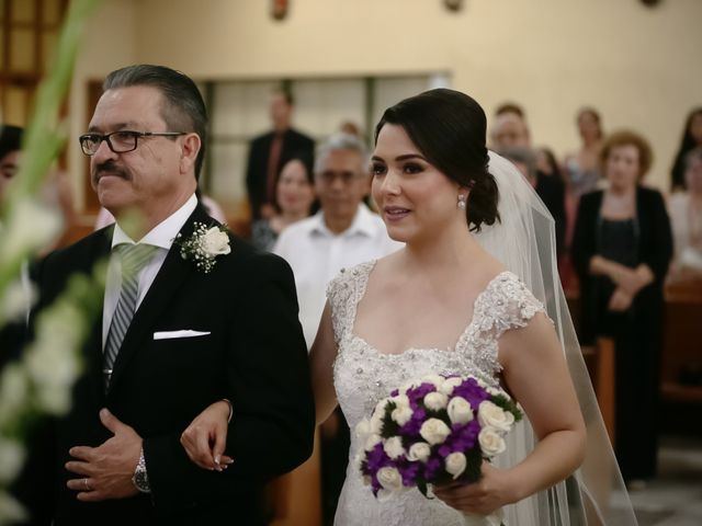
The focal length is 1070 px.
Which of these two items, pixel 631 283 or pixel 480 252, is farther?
pixel 631 283

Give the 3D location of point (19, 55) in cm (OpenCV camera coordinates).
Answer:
(-440, -276, 1421)

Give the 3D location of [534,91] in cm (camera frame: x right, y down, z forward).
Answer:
(232, -217, 1353)

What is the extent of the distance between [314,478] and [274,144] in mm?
7016

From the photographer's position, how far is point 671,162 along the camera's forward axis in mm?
12664

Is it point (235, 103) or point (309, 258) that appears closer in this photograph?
point (309, 258)

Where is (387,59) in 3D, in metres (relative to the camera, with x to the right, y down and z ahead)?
(0.50, -2.76, 14.53)

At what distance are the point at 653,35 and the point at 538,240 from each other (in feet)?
35.0

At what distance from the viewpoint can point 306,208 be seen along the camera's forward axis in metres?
6.54

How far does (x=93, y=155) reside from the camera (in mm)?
2262

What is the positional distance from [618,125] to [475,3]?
253 centimetres

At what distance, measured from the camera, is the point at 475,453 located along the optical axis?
79.7 inches

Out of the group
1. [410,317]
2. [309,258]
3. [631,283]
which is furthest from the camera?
[631,283]

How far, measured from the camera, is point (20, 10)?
14125 millimetres

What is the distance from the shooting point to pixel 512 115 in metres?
6.54

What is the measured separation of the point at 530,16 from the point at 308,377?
11958mm

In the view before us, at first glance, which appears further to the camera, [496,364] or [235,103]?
[235,103]

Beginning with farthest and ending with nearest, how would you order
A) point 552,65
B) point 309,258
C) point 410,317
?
point 552,65 > point 309,258 > point 410,317

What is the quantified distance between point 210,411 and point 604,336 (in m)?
4.75

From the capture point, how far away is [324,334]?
269cm

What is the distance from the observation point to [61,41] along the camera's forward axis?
0.73m

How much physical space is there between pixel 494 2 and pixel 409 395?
12406mm

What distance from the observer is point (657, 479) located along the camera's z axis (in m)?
6.61
